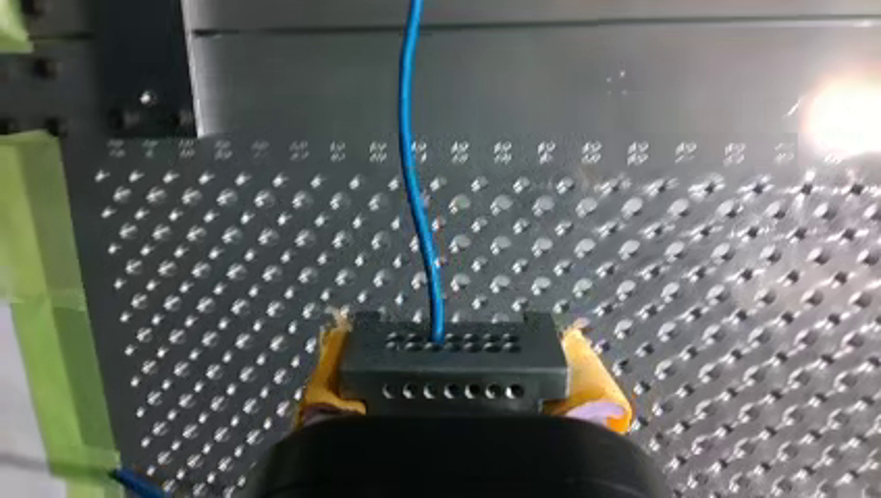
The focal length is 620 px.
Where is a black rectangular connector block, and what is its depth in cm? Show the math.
Location: (493, 372)
Edges: (341, 364), (566, 364)
Apparent size = 566 − 341 = 225 px
Physical size ≈ 4.0 cm
Depth = focal length × physical size ÷ apparent size = 620 × 4.0 ÷ 225 = 11.0 cm
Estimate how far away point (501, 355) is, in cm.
11.3
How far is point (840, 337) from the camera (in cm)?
28.6
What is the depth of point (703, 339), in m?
0.297
